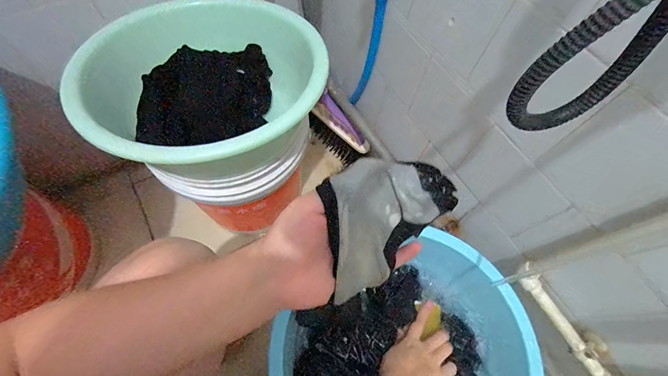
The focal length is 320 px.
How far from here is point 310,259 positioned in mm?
236

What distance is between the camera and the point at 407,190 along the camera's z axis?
9.62 inches

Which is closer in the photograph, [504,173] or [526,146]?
[526,146]

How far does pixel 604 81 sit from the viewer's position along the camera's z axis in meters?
0.236

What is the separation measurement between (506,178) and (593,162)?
0.134 metres

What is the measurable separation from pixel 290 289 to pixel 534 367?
378 mm

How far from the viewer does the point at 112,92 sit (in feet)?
1.682

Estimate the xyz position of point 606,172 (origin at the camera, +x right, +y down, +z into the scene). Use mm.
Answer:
(311, -18, 365)

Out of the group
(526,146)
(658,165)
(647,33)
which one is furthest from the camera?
(526,146)

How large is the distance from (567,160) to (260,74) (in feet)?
1.667

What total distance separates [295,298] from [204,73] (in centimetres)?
45.2

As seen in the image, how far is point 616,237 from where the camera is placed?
0.389 m

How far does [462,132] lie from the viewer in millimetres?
544

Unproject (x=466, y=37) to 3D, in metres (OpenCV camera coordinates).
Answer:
(0.189, -0.215, 0.458)

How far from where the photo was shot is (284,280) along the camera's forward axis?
236 mm

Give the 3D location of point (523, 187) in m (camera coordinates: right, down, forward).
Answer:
(0.283, 0.000, 0.476)

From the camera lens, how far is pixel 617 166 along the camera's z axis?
0.355 meters

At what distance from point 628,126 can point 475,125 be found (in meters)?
0.201

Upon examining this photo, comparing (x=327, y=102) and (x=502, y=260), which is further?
(x=327, y=102)

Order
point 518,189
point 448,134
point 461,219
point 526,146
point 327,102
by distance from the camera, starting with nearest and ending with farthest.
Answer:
point 526,146 < point 518,189 < point 448,134 < point 461,219 < point 327,102

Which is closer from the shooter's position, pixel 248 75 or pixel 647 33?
pixel 647 33

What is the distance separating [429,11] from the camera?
19.34 inches

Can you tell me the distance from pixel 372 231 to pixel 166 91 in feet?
1.450
